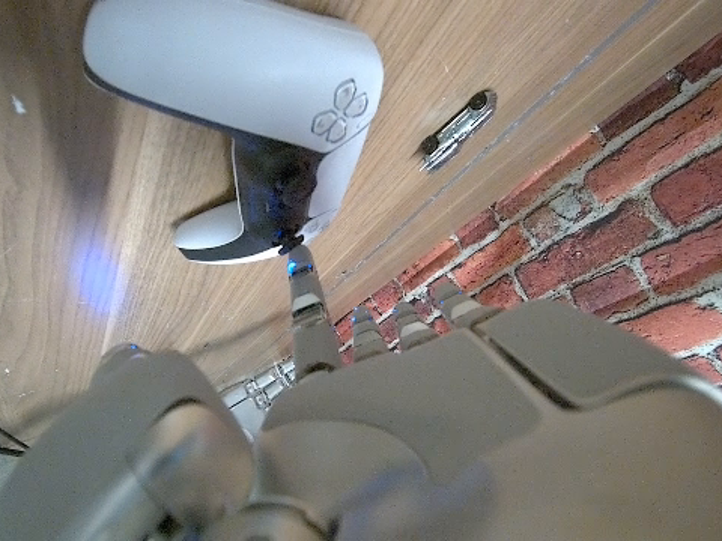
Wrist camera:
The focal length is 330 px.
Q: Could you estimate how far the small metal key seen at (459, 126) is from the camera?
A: The camera is 291 mm from the small metal key seen at (459, 126).
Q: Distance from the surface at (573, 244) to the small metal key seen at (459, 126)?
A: Roughly 386 mm.
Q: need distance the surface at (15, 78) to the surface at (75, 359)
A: My estimate is 305 mm.
